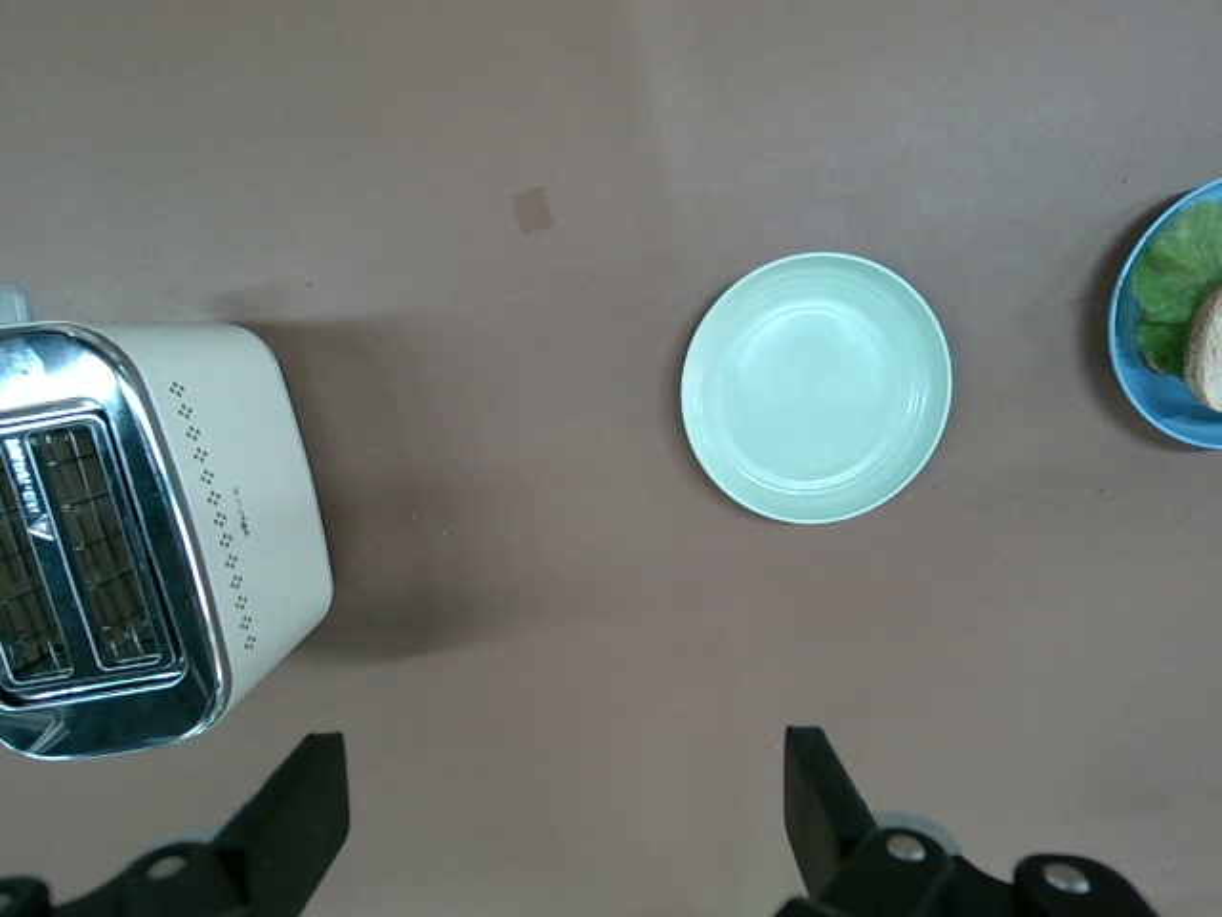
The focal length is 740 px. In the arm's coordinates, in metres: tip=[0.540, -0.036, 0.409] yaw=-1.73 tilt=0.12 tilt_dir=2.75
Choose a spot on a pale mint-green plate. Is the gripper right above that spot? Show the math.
Pale mint-green plate: at (816, 371)
Where the gripper would land: (618, 437)
Error right in the image ≈ 0.151 m
Error up in the image ≈ 0.050 m
Image right, in the arm's axes = (cos(yaw), sin(yaw)) = (cos(-1.73), sin(-1.73)) = (-0.159, -0.987)
Image up, in the arm's axes = (-sin(yaw), cos(yaw)) = (0.987, -0.159)
Move = error right × image right + error up × image up = 0.151 × (-0.159, -0.987) + 0.050 × (0.987, -0.159) = (0.025, -0.157) m
Target = tip + move = (0.540, -0.036) + (0.025, -0.157) = (0.565, -0.193) m
Distance to move = √(0.025² + (-0.157)²) = 0.159 m
Lined up (within 0.02 m)? 0.159 ≥ 0.02, so no
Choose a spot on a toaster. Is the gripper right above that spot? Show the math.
Toaster: at (167, 572)
Where the gripper would land: (618, 437)
Error right in the image ≈ -0.249 m
Error up in the image ≈ -0.041 m
Image right, in the arm's axes = (cos(yaw), sin(yaw)) = (cos(-1.73), sin(-1.73)) = (-0.159, -0.987)
Image up, in the arm's axes = (-sin(yaw), cos(yaw)) = (0.987, -0.159)
Move = error right × image right + error up × image up = -0.249 × (-0.159, -0.987) + (-0.041) × (0.987, -0.159) = (-0.001, 0.252) m
Target = tip + move = (0.540, -0.036) + (-0.001, 0.252) = (0.539, 0.216) m
Distance to move = √((-0.001)² + 0.252²) = 0.252 m
Lined up (within 0.02 m)? 0.252 ≥ 0.02, so no
